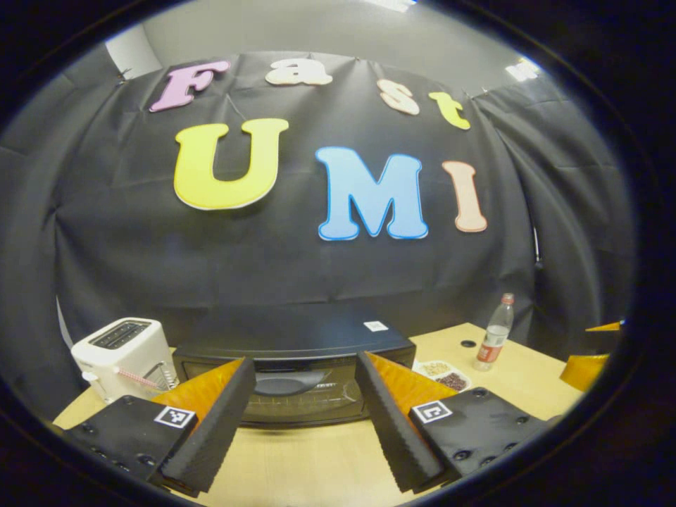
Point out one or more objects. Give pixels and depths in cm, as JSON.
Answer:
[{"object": "closed black metal electric oven", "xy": [298, 374], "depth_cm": 25.1}]

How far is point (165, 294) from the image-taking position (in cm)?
48.9

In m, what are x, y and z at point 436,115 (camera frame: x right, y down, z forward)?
(0.502, -0.719, 0.786)

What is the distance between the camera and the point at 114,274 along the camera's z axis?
42.0 centimetres

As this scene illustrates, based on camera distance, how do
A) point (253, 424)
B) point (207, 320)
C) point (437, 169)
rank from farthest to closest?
point (437, 169) > point (207, 320) > point (253, 424)

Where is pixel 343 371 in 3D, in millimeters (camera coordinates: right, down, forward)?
(14, 185, 274)

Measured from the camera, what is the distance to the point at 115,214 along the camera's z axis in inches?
16.31

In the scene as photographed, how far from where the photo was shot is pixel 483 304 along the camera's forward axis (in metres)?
0.784

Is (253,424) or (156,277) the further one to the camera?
(156,277)

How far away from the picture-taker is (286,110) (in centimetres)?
60.2

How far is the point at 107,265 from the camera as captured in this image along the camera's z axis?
40.7cm

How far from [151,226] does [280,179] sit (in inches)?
16.06

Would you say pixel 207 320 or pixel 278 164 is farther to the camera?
pixel 278 164

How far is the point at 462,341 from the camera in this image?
0.613 meters

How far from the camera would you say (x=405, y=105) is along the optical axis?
2.417ft

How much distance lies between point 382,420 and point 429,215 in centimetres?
74.3

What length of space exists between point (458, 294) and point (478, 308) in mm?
162

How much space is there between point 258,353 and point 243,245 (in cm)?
38.0
